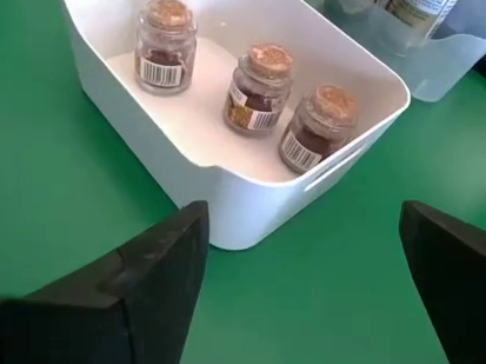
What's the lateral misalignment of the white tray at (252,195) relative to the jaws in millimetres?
left 21mm

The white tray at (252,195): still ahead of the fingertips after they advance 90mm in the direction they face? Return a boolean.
false

